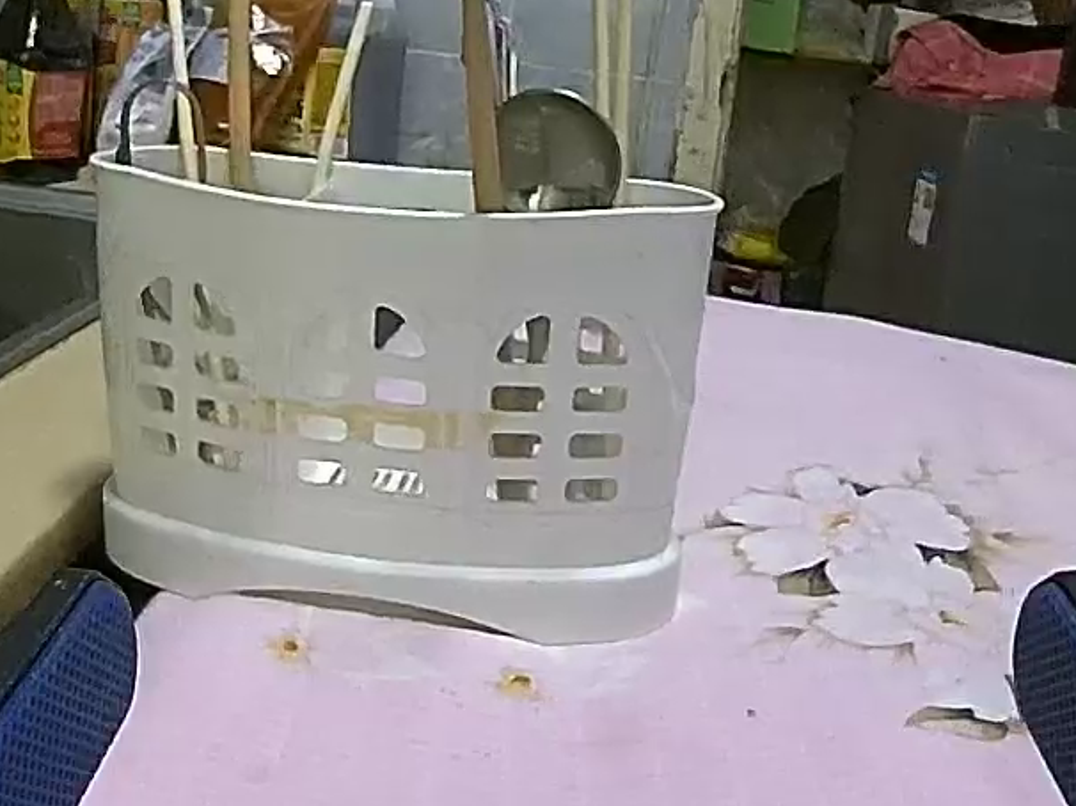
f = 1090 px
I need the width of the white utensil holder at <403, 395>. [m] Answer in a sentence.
The true width of the white utensil holder at <403, 395> is 0.176 m.
